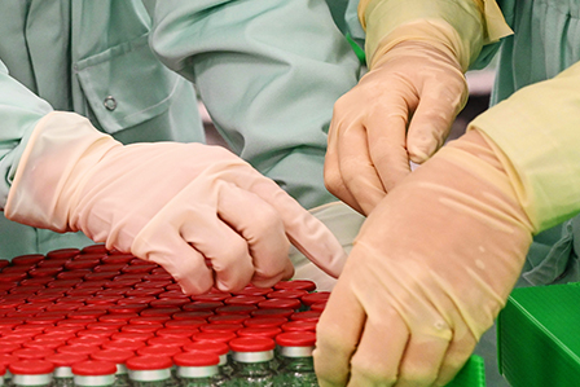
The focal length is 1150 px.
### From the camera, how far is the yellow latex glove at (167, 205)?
678 millimeters.

